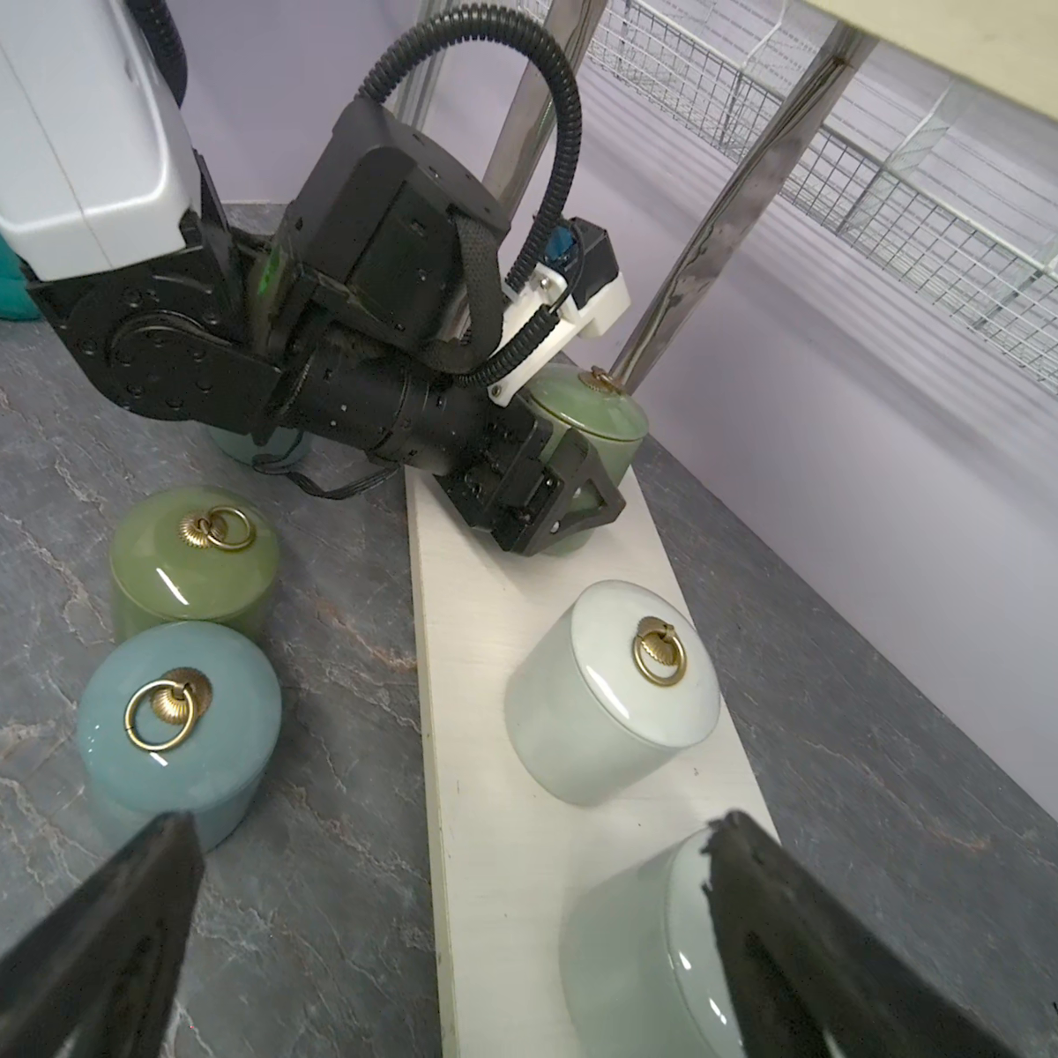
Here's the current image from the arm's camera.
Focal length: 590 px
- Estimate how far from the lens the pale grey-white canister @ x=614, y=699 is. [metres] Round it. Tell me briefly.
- The distance between the lens and the pale grey-white canister @ x=614, y=699 is 0.24 metres.
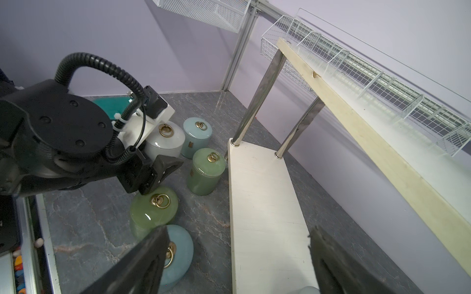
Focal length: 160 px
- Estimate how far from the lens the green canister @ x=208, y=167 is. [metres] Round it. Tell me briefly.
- The distance between the lens and the green canister @ x=208, y=167 is 0.37 metres.
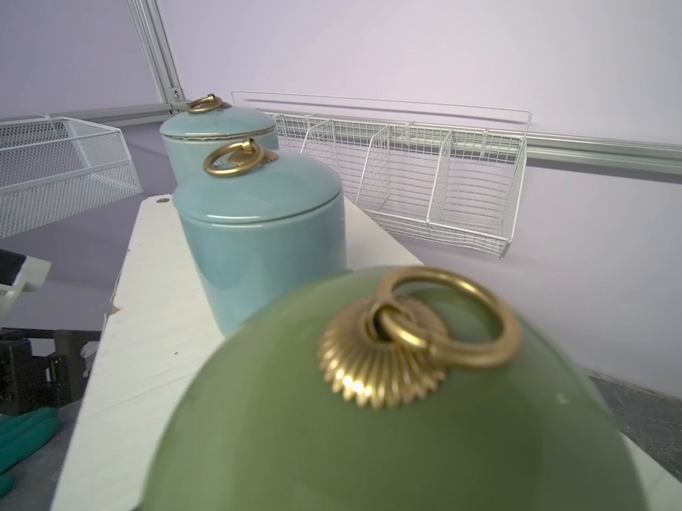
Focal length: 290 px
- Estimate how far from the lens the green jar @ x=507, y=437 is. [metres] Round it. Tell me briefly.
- The distance between the lens and the green jar @ x=507, y=437 is 0.09 metres.
